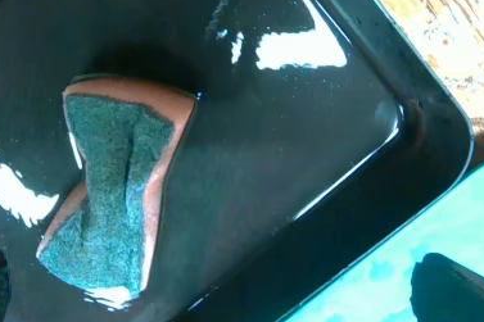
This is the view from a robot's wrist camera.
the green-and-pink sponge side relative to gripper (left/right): left
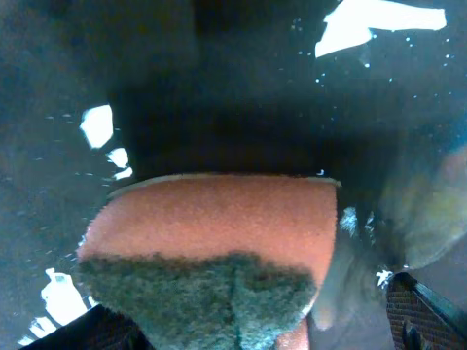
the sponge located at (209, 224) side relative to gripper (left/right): left
